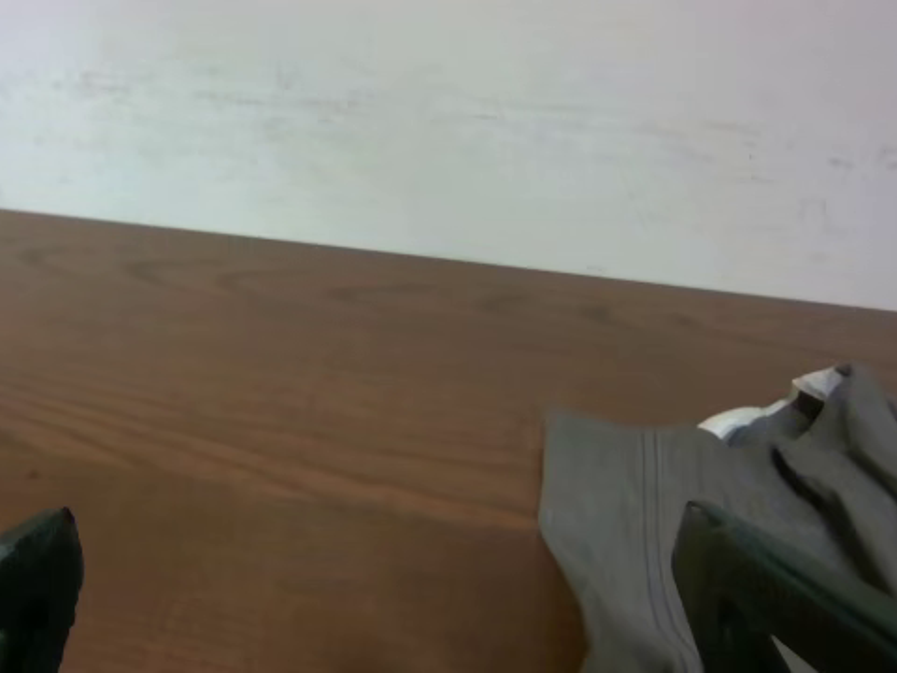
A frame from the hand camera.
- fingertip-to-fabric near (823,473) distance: 13.0 in
